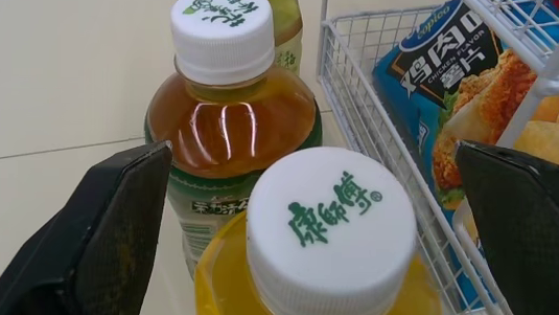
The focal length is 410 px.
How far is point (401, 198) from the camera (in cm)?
7.3
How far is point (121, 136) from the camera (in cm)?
28.6
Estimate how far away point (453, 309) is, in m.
0.195
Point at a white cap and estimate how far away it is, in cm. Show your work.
Location: (333, 278)
Edges: (247, 240), (415, 240)
Apparent span = 415 - 247 = 168 px
True span ≈ 2.8 cm
Distance = focal length * true span / apparent span = 410 * 2.8 / 168 = 6.8 cm
